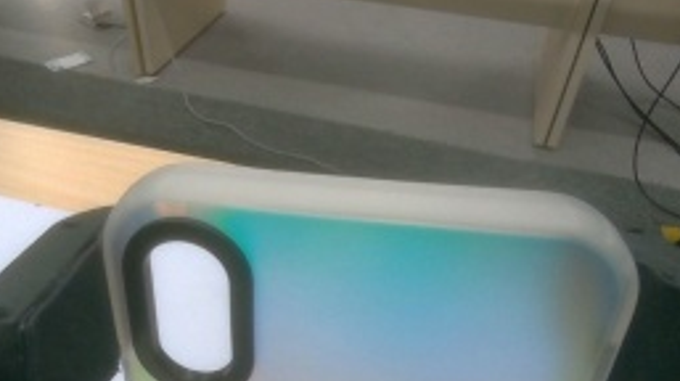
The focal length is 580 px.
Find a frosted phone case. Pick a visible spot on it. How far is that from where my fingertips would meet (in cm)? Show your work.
Where the fingertips would meet: pixel (333, 232), depth ~ 11.2 cm
Frosted phone case: pixel (435, 297), depth ~ 7.3 cm
Ahead = object depth - fingertip depth = 7.3 - 11.2 = -3.9 cm
Right of the fingertips ~ 1.0 cm
Down from the fingertips ~ 0.6 cm
Distance = sqrt(ahead**2 + right**2 + down**2) = sqrt((-3.9)**2 + 1.0**2 + 0.6**2) = 4.1 cm
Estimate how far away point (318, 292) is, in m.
0.075
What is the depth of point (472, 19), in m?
2.161
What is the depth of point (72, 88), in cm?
171.5
